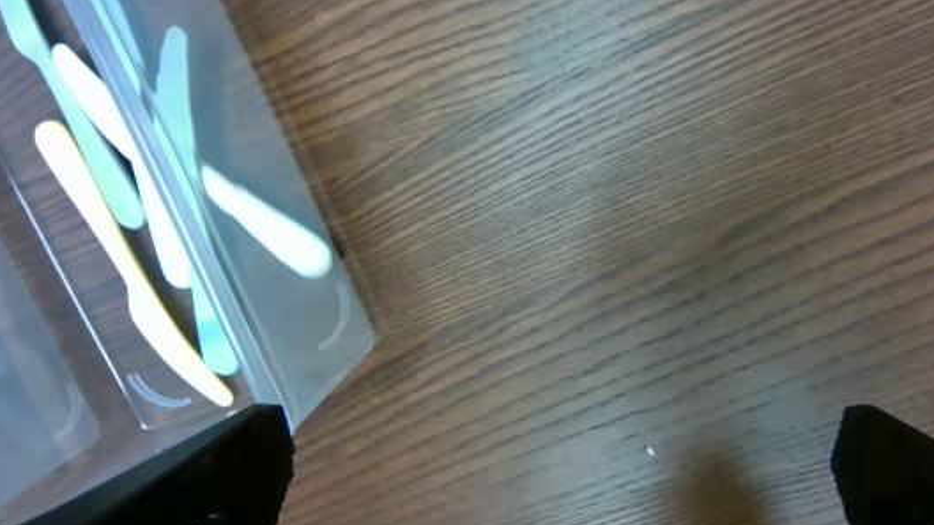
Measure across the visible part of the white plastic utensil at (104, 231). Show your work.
Physical size ~ 16.8 cm
Edge pixels: (38, 125), (207, 397)
Apparent size = sqrt((207 - 38)**2 + (397 - 125)**2) = 320 px
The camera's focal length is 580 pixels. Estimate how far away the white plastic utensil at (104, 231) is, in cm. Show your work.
Depth = focal length * physical size / apparent size = 580 * 16.8 / 320 = 30.4 cm
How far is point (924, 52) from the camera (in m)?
0.236
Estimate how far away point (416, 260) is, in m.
0.287
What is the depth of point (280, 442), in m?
0.093
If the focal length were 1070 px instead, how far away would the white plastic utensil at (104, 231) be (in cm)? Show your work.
Depth = focal length * physical size / apparent size = 1070 * 16.8 / 320 = 56.2 cm
